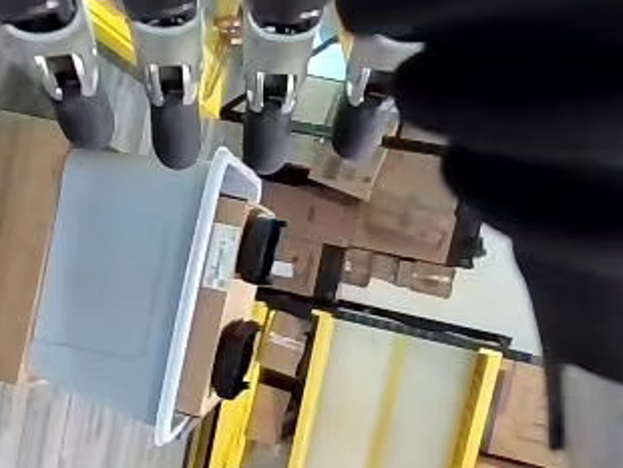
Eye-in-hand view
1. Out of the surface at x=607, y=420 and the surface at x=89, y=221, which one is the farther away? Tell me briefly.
Probably the surface at x=89, y=221.
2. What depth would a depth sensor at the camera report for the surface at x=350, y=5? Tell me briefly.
7.1 cm or so.
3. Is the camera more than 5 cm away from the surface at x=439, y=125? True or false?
true
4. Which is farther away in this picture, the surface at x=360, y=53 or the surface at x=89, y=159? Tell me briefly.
The surface at x=89, y=159 lies farther out.
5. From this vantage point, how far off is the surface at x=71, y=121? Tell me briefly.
Looks like 16.3 cm.
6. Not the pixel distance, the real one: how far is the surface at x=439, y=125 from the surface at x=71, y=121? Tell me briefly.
Best guess: 12.0 cm.
